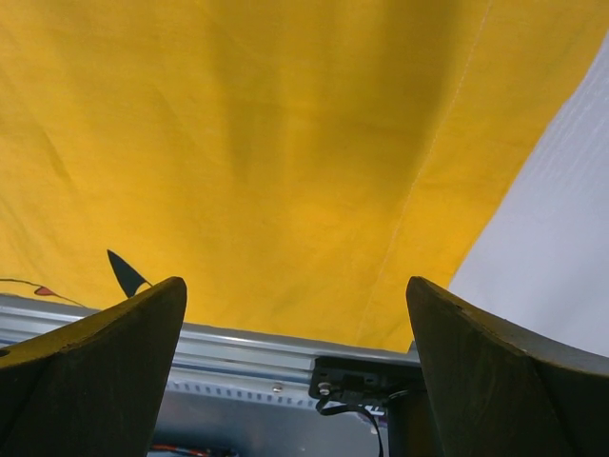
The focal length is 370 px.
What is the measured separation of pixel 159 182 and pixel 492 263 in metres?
0.189

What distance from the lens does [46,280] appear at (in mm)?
267

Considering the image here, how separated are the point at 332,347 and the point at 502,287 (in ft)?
0.447

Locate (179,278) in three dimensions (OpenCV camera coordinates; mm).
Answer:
(-48, 18, 144)

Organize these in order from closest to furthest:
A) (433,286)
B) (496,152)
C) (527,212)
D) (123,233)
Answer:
(433,286) < (496,152) < (527,212) < (123,233)

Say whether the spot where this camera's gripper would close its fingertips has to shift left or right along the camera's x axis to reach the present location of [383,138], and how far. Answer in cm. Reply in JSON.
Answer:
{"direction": "right", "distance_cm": 3.8}

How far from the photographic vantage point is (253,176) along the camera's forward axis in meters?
0.183

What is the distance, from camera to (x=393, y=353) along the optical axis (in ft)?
0.988

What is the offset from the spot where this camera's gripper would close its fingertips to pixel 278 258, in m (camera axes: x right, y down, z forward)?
(-0.012, -0.004, 0.077)

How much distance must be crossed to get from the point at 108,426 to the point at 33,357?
3.0 cm

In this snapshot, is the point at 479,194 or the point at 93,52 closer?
the point at 93,52

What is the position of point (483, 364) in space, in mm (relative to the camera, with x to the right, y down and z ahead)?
(43, 32, 88)

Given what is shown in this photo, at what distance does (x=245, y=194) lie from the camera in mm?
192

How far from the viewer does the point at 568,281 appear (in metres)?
0.219

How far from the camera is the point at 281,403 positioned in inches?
15.22

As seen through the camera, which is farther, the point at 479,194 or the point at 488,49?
the point at 479,194

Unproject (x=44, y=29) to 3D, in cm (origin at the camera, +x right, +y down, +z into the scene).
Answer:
(-10.0, -7.8, 14.2)

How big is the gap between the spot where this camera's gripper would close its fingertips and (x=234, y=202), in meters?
0.068

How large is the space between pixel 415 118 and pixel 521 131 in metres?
0.045

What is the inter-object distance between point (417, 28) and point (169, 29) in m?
0.090

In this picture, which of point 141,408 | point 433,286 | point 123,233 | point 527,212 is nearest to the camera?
point 141,408

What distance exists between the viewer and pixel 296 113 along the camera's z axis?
0.516 ft

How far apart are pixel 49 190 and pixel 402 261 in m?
0.202

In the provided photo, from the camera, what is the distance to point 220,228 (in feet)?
0.694

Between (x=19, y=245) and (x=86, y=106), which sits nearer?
(x=86, y=106)

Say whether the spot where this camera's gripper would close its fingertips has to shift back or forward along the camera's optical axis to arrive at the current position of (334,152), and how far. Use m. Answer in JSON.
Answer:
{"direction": "forward", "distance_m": 0.020}

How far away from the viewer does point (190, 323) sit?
295 mm
